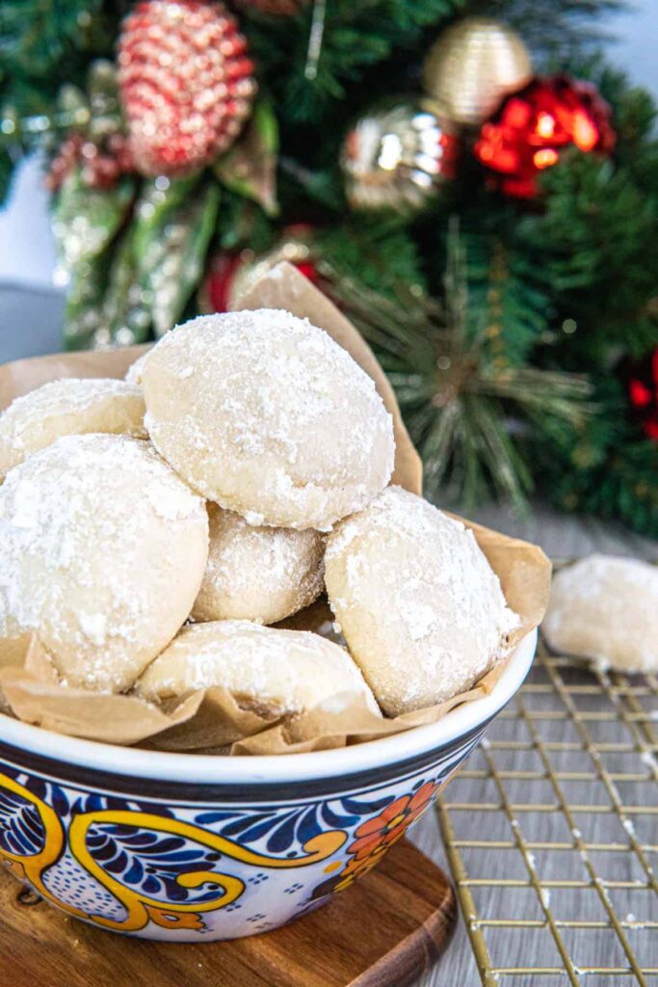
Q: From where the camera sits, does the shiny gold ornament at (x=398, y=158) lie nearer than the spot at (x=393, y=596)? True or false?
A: false
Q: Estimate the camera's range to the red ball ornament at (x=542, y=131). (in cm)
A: ~64.5 cm
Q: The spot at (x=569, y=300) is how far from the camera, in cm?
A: ~70.3 cm
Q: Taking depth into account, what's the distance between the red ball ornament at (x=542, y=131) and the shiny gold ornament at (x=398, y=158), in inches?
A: ~2.5 in
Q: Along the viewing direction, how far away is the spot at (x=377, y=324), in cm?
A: ~68.6 cm
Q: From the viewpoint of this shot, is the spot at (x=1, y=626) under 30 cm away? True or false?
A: false
